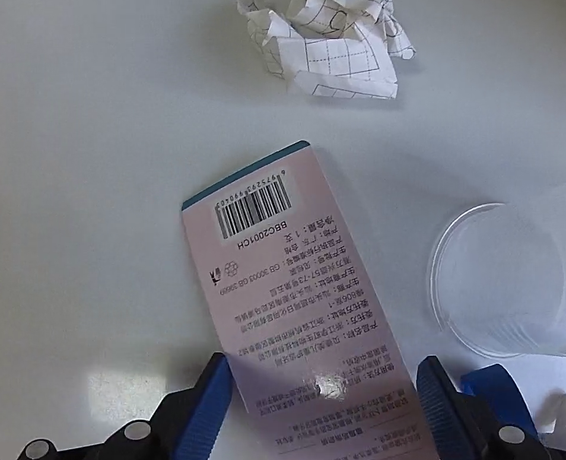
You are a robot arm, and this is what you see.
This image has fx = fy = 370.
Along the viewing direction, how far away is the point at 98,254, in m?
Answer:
approx. 0.130m
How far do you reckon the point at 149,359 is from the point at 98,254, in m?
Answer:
approx. 0.045m
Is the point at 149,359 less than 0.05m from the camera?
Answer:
nope
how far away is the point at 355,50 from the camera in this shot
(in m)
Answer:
approx. 0.109m
